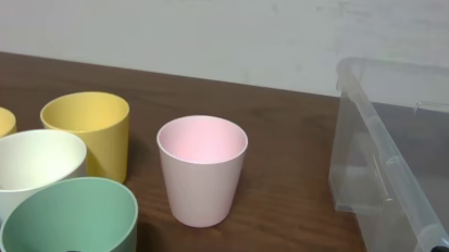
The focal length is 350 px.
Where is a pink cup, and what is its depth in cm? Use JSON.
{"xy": [201, 141], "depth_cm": 34.2}
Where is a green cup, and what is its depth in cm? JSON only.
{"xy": [78, 216], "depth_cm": 25.4}
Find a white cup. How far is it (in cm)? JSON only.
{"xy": [35, 158], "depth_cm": 29.1}
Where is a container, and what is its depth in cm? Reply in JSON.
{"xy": [438, 125], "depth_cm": 38.8}
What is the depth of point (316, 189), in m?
0.396
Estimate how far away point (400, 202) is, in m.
0.179
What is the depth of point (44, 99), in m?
0.512
